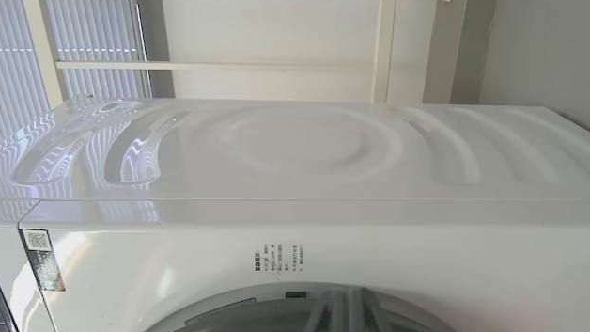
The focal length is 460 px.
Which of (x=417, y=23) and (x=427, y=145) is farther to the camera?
(x=417, y=23)

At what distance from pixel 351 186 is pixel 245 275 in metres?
0.13

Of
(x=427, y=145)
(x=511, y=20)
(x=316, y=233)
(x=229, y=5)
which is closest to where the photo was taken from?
(x=316, y=233)

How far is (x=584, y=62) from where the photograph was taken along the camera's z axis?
662mm

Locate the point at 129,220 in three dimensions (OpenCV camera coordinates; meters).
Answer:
(-0.141, 0.048, 0.397)

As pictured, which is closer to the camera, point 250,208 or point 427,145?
point 250,208

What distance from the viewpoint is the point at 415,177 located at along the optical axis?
0.46m

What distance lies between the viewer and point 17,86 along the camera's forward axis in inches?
44.18

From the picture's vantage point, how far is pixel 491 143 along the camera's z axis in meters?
0.53

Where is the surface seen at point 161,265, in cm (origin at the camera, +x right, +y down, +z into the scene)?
(-11.7, 8.8, 40.1)

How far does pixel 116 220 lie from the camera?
0.40 m

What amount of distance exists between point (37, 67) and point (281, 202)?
0.93m

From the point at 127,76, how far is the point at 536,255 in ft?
3.15

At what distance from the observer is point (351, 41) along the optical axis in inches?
42.47

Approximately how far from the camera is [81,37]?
106.7 cm

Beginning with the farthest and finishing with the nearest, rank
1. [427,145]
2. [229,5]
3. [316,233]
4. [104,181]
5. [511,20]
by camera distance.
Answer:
[229,5], [511,20], [427,145], [104,181], [316,233]

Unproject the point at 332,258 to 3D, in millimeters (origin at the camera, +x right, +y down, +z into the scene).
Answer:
(32, 82, 397)

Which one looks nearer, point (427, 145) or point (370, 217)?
point (370, 217)

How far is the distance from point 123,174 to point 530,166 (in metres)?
0.42

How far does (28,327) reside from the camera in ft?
1.42

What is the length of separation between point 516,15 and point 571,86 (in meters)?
0.25

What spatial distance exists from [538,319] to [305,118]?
36.0 centimetres

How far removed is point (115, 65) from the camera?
1.05 meters
